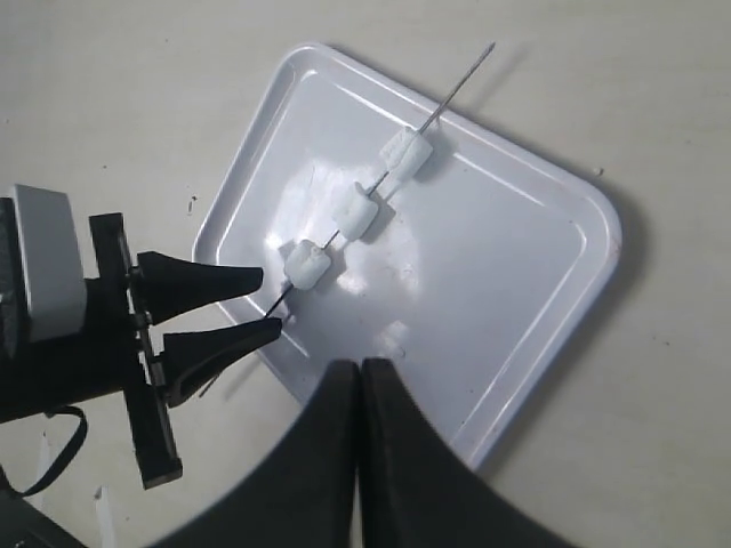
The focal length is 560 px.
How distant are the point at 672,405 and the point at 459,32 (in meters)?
0.22

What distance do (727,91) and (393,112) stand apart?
16.7cm

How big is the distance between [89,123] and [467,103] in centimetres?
40.8

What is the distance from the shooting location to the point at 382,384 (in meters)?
0.10

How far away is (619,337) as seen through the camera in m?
0.26

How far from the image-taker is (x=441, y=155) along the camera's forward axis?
31.5 centimetres

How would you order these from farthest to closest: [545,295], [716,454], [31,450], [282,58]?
[31,450], [282,58], [545,295], [716,454]

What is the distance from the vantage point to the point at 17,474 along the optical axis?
565 millimetres

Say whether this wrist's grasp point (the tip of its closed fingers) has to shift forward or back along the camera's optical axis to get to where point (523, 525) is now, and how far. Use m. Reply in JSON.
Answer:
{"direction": "back", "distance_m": 0.057}

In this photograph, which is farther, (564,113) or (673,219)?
(564,113)

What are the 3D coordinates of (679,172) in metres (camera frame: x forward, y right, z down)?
(0.251, 0.139, -0.034)

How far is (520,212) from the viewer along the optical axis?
287mm

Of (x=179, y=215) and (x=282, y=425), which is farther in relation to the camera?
(x=179, y=215)

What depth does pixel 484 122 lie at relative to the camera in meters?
0.31

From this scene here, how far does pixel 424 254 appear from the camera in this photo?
31.5 centimetres

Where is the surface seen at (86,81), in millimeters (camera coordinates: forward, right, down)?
(570, -278, -169)

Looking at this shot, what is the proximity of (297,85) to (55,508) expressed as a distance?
44.5 cm

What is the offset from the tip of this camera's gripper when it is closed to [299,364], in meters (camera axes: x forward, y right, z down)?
(0.240, -0.040, 0.042)

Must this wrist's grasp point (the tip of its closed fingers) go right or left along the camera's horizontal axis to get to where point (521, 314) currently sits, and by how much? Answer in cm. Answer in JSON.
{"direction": "right", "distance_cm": 7.9}

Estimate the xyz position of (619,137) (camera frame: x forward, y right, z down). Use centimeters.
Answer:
(26.7, 12.1, -5.3)

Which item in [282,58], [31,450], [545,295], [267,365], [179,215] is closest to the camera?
[545,295]

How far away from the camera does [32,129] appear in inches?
24.82

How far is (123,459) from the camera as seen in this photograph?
0.47 m

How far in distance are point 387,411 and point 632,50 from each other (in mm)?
245

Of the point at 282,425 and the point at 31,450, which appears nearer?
the point at 282,425

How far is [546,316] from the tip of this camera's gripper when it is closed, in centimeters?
17.7

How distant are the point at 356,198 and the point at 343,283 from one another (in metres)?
0.05
